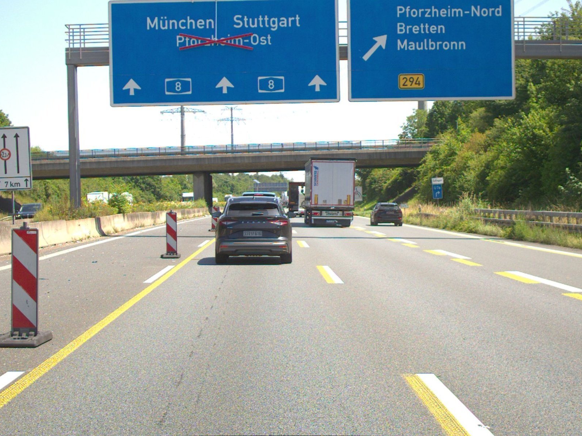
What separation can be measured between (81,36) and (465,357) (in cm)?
4102

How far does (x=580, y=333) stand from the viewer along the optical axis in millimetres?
14718

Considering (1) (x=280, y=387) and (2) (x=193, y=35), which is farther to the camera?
(2) (x=193, y=35)

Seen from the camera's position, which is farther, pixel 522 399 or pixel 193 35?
pixel 193 35

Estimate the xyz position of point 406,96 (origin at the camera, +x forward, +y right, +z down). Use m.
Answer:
(50.51, 4.65, -4.90)

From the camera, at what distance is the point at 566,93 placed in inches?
3043

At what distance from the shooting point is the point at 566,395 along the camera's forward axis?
32.4ft

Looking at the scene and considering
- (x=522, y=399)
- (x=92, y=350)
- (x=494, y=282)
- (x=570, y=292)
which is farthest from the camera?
(x=494, y=282)

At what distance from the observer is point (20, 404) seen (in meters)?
9.20

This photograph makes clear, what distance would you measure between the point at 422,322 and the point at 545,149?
55695 millimetres

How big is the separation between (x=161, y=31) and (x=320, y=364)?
132 feet

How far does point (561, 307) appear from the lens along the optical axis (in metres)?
18.4

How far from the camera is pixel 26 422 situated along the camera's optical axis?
8.47 meters

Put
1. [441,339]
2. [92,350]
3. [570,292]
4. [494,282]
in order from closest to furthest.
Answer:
[92,350], [441,339], [570,292], [494,282]

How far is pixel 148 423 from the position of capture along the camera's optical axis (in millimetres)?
8478

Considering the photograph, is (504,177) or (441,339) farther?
(504,177)

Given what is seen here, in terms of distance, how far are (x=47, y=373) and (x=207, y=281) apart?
41.0 ft

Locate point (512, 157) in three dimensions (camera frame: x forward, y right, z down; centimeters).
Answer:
(7714, 1366, -370)

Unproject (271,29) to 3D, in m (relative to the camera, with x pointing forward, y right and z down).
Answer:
(50.40, -0.81, -7.60)

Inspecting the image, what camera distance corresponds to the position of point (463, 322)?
15942 mm

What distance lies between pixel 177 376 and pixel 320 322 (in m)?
5.17

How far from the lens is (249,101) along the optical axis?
50395 mm

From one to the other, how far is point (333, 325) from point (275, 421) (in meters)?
6.72
